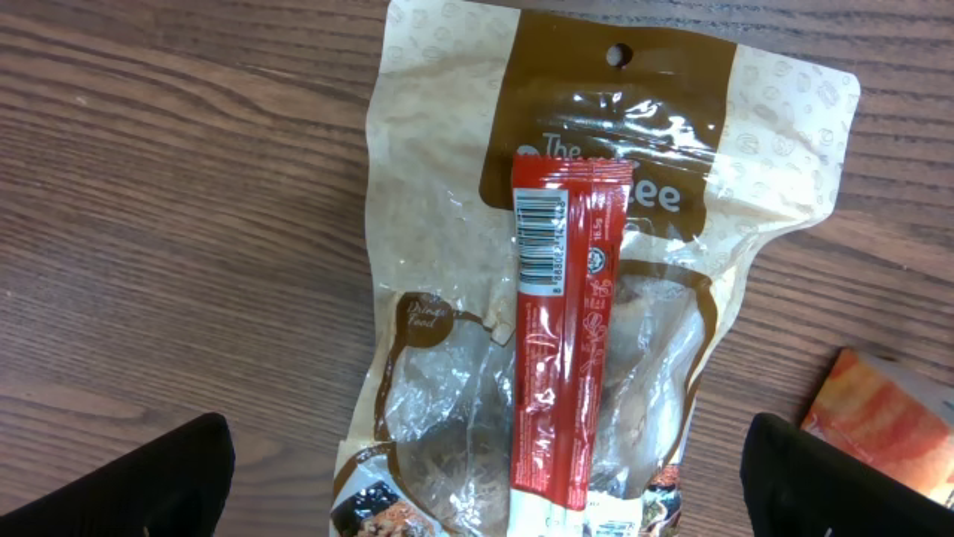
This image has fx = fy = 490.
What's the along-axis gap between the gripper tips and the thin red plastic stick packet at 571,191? 2.5 in
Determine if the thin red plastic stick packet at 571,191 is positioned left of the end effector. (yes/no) no
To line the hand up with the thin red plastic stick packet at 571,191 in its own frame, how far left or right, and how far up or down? 1.1 in right and 1.2 in up
